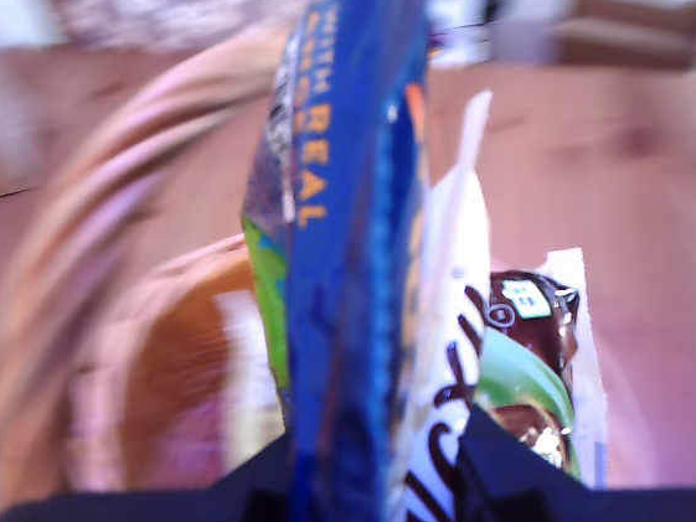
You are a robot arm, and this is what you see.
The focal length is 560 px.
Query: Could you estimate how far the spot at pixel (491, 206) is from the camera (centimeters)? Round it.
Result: 42
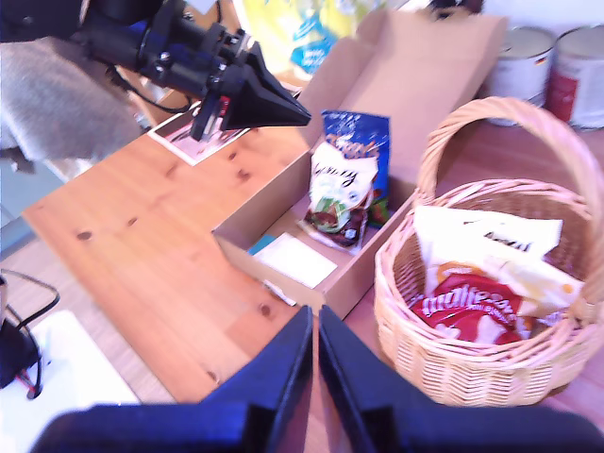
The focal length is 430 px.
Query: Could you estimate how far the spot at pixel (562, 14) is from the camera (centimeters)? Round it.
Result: 65
